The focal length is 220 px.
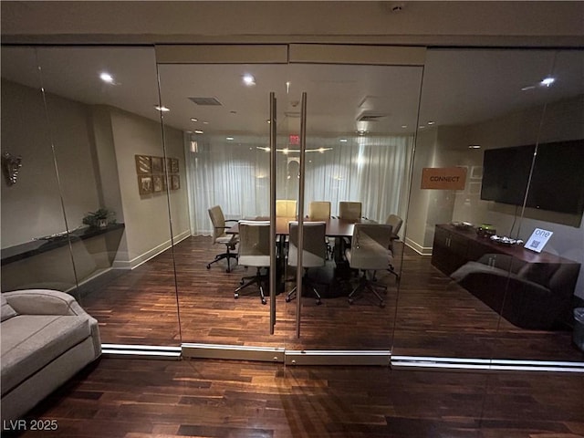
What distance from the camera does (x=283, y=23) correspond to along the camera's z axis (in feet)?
4.96

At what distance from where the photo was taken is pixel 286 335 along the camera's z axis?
7.04 feet

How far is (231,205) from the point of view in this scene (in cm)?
354

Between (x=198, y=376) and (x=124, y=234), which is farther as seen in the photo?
(x=124, y=234)

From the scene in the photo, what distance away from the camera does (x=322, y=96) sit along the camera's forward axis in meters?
2.49

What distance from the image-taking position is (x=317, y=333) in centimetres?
223

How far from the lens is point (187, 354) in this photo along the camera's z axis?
196 cm

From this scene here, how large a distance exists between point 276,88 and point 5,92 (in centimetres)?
270

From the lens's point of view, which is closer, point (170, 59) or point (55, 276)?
point (170, 59)

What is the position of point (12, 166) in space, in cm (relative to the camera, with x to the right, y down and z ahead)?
(-289, -54, 228)

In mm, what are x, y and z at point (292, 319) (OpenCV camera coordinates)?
(5, 1090, 2387)

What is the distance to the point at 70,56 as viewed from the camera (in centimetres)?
187

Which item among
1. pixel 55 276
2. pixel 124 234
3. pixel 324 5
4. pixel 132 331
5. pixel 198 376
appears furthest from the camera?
pixel 124 234

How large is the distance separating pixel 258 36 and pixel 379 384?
109 inches

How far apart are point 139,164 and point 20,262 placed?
1.87 metres

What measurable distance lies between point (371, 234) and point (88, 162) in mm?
3891

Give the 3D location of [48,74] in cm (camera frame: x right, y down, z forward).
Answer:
(-236, -140, 214)

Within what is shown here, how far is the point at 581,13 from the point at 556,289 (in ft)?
7.75

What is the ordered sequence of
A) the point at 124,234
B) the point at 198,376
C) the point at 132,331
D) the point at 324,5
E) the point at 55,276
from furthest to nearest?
the point at 124,234, the point at 55,276, the point at 132,331, the point at 198,376, the point at 324,5

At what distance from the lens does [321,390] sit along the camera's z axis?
66.5 inches

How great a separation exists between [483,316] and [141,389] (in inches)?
136

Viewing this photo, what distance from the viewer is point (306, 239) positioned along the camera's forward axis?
2.54 metres

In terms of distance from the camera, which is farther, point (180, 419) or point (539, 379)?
point (539, 379)
